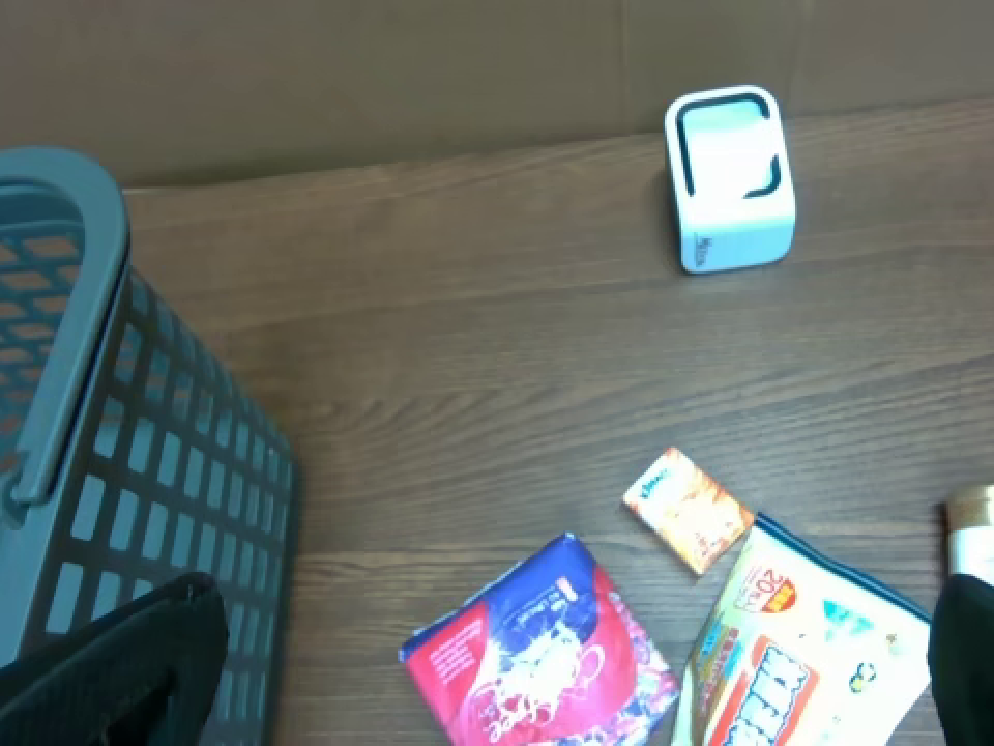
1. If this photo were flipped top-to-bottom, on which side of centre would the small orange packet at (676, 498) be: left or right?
Right.
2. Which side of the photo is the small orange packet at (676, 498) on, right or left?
Right.
